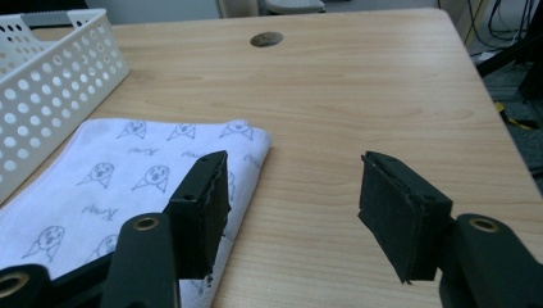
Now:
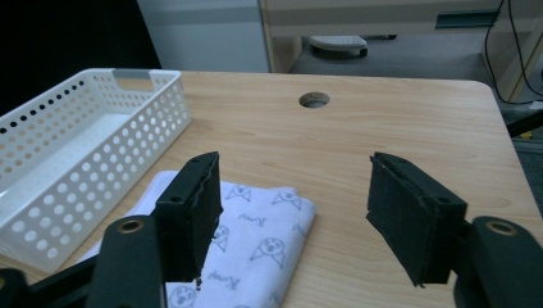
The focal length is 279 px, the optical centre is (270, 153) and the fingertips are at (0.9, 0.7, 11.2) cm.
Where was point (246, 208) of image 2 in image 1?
[190, 145]
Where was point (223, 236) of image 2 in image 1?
[163, 176]
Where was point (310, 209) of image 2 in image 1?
[264, 139]
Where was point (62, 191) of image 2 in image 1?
out of view
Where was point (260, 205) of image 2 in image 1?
[206, 140]
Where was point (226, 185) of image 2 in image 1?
[167, 126]
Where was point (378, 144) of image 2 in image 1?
[337, 73]
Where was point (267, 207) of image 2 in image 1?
[213, 141]
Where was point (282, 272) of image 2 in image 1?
[233, 205]
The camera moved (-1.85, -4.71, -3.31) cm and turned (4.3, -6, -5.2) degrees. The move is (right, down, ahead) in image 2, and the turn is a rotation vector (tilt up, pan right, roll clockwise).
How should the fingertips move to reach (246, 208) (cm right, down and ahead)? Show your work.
In image 1: (190, 145)
Lens distortion: small
Without the rotation = (190, 145) rotated by (-4.3, 6, 5.2) degrees = (221, 160)
Parallax in y = 160 - 208 = -48 px
Pixels from centre = 160 - 153 = 7 px
Depth = (focal length * move down - pixels from centre * move ahead) / parallax = (279 * (-4.71) - 7 * (-3.31)) / (-48) = (-1314.09 - (-23.17)) / (-48) = -1290.92 / (-48) = 26.9 cm
Right of the camera = (x - centre x) * depth / focal length = (246 - 270) * 26.9 / 279 = -2.3 cm
Down from the camera = (y - centre y) * depth / focal length = (208 - 153) * 26.9 / 279 = 5.3 cm
From the fingertips = (right, down, depth) - fingertips = (-2.3, 5.3, 26.9) - (0.9, 0.7, 11.2) = (-3.2, 4.6, 15.7) cm
Would closing now pinch that exact spot? no
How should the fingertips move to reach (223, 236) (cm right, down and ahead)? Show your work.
In image 1: (163, 176)
Lens distortion: small
Without the rotation = (163, 176) rotated by (-4.3, 6, 5.2) degrees = (192, 188)
Parallax in y = 188 - 236 = -48 px
Pixels from centre = 188 - 153 = 35 px
Depth = (focal length * move down - pixels from centre * move ahead) / parallax = (279 * (-4.71) - 35 * (-3.31)) / (-48) = (-1314.09 - (-115.85)) / (-48) = -1198.24 / (-48) = 25.0 cm
Right of the camera = (x - centre x) * depth / focal length = (223 - 270) * 25.0 / 279 = -4.2 cm
Down from the camera = (y - centre y) * depth / focal length = (236 - 153) * 25.0 / 279 = 7.4 cm
From the fingertips = (right, down, depth) - fingertips = (-4.2, 7.4, 25.0) - (0.9, 0.7, 11.2) = (-5.1, 6.7, 13.8) cm
Would closing now pinch that exact spot? no
